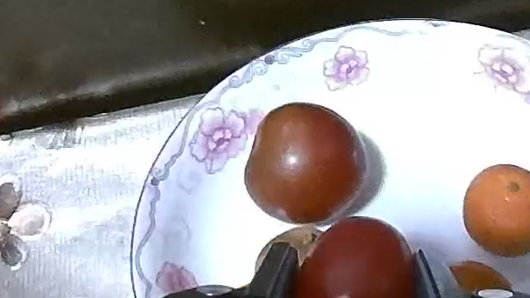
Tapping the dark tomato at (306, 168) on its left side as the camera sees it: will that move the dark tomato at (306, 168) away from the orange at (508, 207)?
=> no
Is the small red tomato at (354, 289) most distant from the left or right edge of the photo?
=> left
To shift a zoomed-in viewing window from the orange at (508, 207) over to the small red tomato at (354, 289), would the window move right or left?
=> left
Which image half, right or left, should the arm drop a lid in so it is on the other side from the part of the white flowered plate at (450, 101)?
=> left
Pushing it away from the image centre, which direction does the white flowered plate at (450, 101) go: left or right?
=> right
